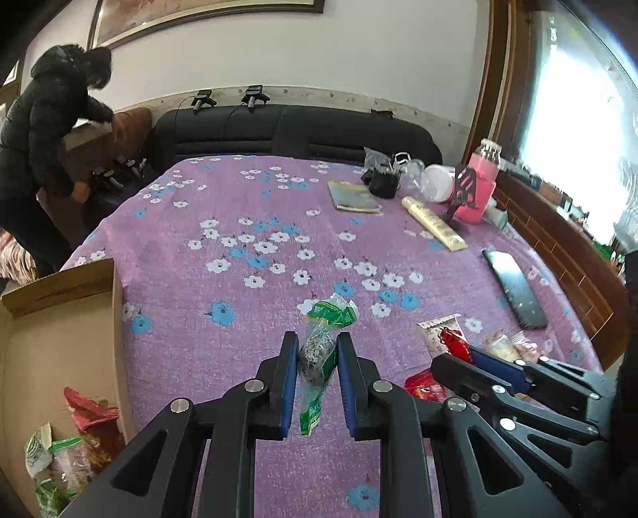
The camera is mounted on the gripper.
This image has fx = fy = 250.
| pixel <494, 345> or pixel <183, 117> farther away | pixel <183, 117> |
| pixel <470, 226> or pixel <257, 102> farther away | pixel <257, 102> |
| pixel <229, 114> or pixel <520, 297> farther away | pixel <229, 114> |
| camera depth of pixel <234, 100> (millimetres) | 1213 |
| est. distance pixel <183, 117> to pixel <257, 102> (millimetres) | 465 |
